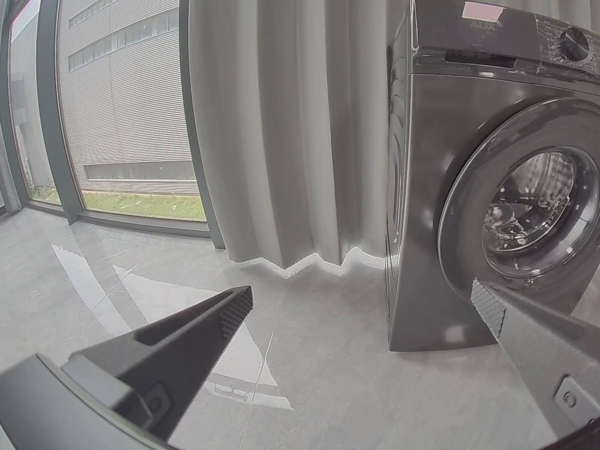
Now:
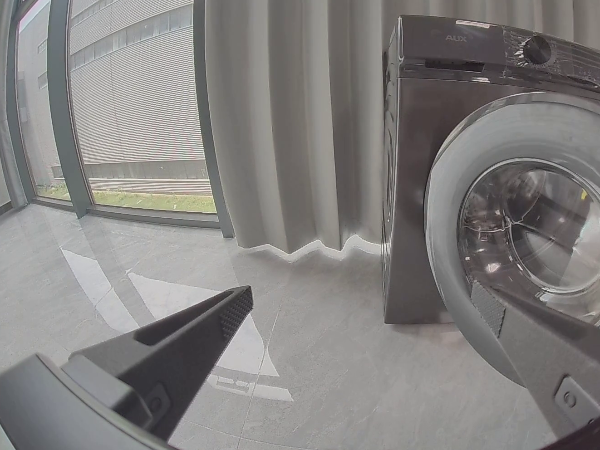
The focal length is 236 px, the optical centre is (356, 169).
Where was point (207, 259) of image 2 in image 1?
[197, 273]
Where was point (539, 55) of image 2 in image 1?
[577, 50]
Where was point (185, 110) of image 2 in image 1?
[174, 112]
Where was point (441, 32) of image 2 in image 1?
[464, 18]
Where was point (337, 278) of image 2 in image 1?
[336, 297]
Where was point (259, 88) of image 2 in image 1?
[248, 88]
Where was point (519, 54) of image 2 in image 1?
[555, 48]
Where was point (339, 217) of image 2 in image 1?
[338, 229]
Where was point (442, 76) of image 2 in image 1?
[465, 73]
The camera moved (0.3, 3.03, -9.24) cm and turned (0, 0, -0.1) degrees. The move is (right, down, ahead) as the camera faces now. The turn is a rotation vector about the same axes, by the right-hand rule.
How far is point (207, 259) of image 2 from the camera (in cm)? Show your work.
Match in image 1: (197, 273)
Lens distortion: too large to triangulate
Estimated depth ≈ 94.5 cm
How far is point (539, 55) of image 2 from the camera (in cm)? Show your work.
Match in image 1: (577, 50)
Lens distortion: too large to triangulate
Estimated depth ≈ 37.6 cm
